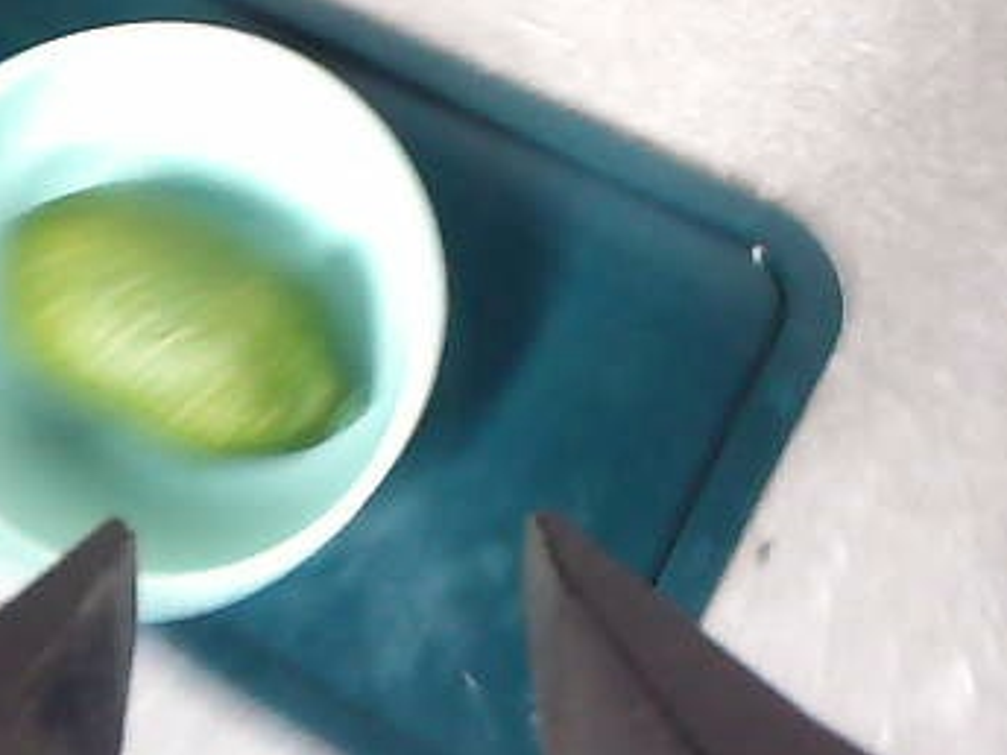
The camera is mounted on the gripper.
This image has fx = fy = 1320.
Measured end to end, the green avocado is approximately 8.0 cm.
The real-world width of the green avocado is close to 4.8 cm.
